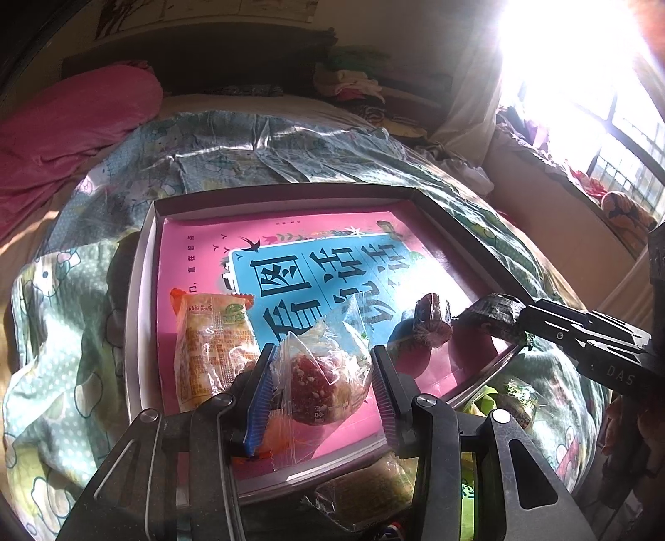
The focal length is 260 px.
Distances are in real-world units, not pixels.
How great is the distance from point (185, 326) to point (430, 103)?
1.970 metres

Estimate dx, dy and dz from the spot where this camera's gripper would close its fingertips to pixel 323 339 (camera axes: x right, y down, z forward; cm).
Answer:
(-0.1, -1.2, -2.6)

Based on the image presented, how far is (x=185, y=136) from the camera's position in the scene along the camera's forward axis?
384mm

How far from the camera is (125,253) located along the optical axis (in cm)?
16.2

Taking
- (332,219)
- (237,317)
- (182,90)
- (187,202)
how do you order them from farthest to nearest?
1. (182,90)
2. (332,219)
3. (187,202)
4. (237,317)

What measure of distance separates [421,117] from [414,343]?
6.026 feet

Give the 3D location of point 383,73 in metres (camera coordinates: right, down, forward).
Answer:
(0.374, -1.406, 1.253)

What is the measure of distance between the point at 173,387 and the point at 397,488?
4.67 inches

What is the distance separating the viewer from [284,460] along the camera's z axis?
0.321ft

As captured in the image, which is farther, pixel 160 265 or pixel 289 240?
pixel 289 240

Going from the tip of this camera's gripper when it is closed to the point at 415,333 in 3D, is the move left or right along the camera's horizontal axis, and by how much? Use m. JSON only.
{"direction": "right", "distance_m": 0.059}

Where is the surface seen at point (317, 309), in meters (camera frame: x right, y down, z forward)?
(-0.006, 0.017, 0.173)

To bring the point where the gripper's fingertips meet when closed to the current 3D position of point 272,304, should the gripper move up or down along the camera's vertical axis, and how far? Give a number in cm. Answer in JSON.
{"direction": "up", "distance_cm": 2.2}

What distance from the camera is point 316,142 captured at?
0.446 metres

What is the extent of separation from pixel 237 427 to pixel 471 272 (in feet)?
0.854

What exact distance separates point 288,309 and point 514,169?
1817 mm

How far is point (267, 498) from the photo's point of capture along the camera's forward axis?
0.221ft

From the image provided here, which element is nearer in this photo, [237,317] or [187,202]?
[237,317]

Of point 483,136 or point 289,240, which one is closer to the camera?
point 289,240

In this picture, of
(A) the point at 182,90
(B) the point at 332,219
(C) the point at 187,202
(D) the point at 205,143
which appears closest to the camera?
(C) the point at 187,202

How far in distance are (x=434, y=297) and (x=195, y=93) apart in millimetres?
1933

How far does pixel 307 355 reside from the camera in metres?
0.094

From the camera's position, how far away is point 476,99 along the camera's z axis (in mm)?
1167

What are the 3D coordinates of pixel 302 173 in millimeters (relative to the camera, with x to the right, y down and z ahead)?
(-33, -151, 326)

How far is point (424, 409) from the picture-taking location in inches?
2.78

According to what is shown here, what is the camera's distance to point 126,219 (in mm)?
192

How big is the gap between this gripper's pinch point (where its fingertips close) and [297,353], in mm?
37
